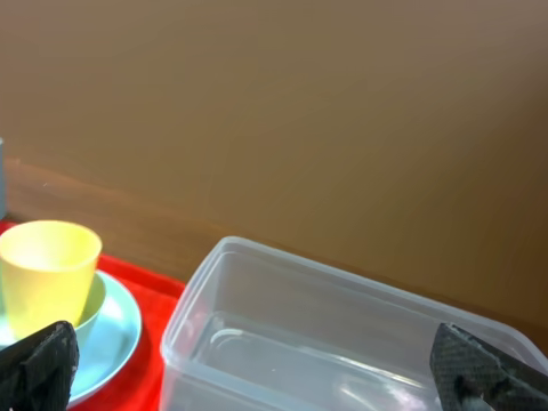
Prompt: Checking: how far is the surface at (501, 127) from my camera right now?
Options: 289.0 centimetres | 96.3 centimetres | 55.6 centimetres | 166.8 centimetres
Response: 55.6 centimetres

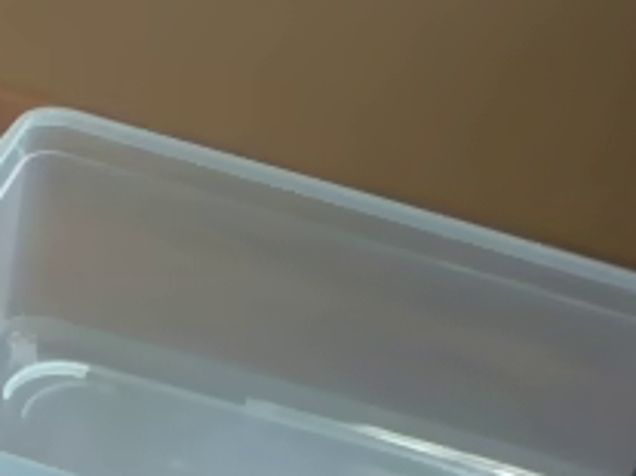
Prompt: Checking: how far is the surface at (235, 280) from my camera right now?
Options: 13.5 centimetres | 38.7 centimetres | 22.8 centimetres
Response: 38.7 centimetres

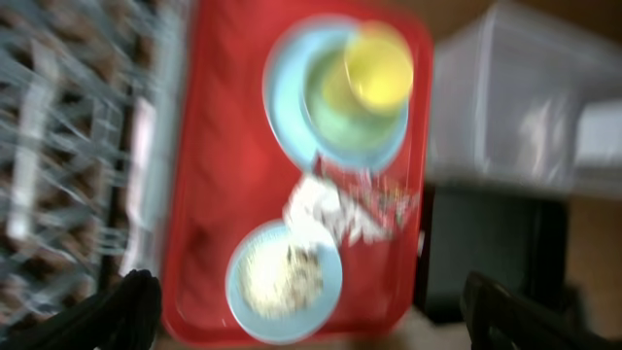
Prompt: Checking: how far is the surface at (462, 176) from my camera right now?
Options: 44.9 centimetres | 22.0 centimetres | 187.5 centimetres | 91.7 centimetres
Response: 44.9 centimetres

